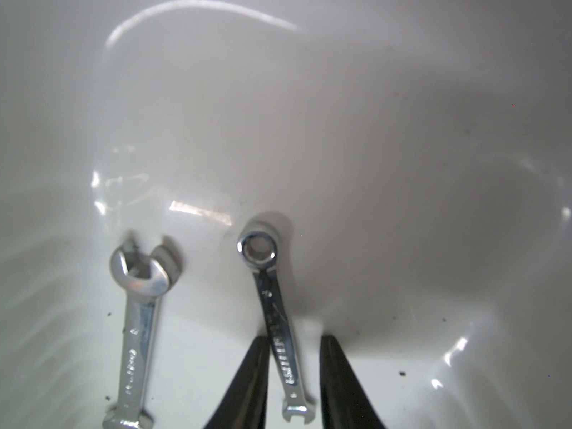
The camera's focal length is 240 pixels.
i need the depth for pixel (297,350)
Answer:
Depth: 90 millimeters.
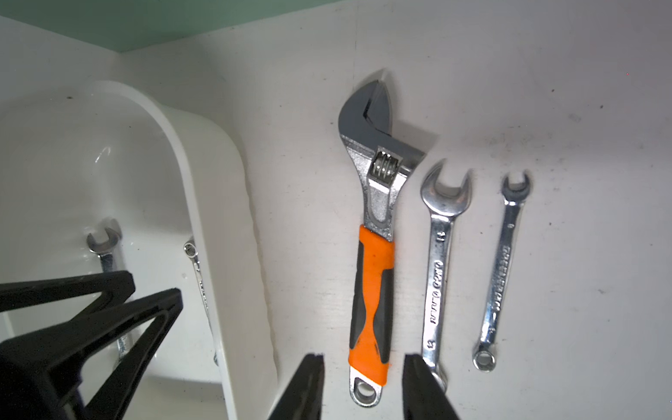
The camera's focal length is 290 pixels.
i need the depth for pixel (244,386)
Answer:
Depth: 178 millimeters.
